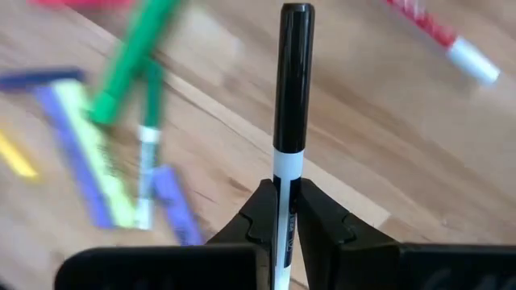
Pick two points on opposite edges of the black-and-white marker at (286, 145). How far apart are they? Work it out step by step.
Physical size ~ 1.0 cm
Opposite edges: (274, 145), (304, 147)
Size in pixels = sqrt((304 - 274)**2 + (147 - 145)**2) = 30 px
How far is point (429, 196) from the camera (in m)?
0.17
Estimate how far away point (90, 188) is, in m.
0.21
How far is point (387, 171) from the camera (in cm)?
17.2
